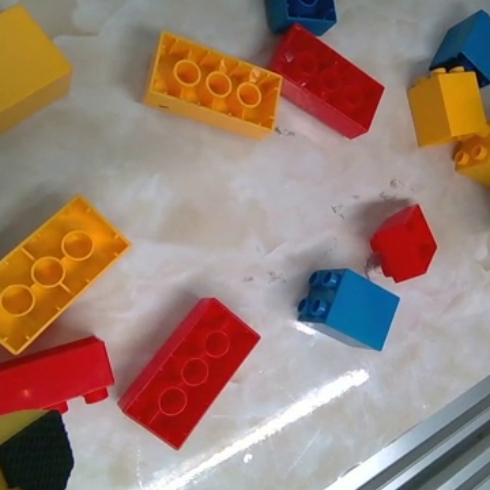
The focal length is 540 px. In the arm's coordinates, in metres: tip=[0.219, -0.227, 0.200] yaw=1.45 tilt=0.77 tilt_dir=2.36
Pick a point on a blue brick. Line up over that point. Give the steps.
Blue brick: at (345, 305)
Going straight down, the gripper lands at: (126, 359)
Offset right in the picture ≈ 0.099 m
Offset up in the picture ≈ 0.027 m
Picture right, in the arm's axes = (cos(yaw), sin(yaw)) = (cos(1.45), sin(1.45)) = (0.121, 0.993)
Picture up, in the arm's axes = (-sin(yaw), cos(yaw)) = (-0.993, 0.121)
Move = offset right × picture right + offset up × picture up = 0.099 × (0.121, 0.993) + 0.027 × (-0.993, 0.121) = (-0.015, 0.102) m
Target = tip + move = (0.219, -0.227) + (-0.015, 0.102) = (0.204, -0.125) m
Length of the move = √((-0.015)² + 0.102²) = 0.103 m
Lined up before moving (within 0.02 m)? 0.103 ≥ 0.02, so no
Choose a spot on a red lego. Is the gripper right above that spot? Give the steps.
Red lego: at (208, 346)
Going straight down, the gripper lands at: (126, 359)
Offset right in the picture ≈ 0.032 m
Offset up in the picture ≈ 0.007 m
Picture right, in the arm's axes = (cos(yaw), sin(yaw)) = (cos(1.45), sin(1.45)) = (0.121, 0.993)
Picture up, in the arm's axes = (-sin(yaw), cos(yaw)) = (-0.993, 0.121)
Move = offset right × picture right + offset up × picture up = 0.032 × (0.121, 0.993) + 0.007 × (-0.993, 0.121) = (-0.003, 0.033) m
Target = tip + move = (0.219, -0.227) + (-0.003, 0.033) = (0.216, -0.194) m
Length of the move = √((-0.003)² + 0.033²) = 0.033 m
Lined up (within 0.02 m)? 0.033 ≥ 0.02, so no
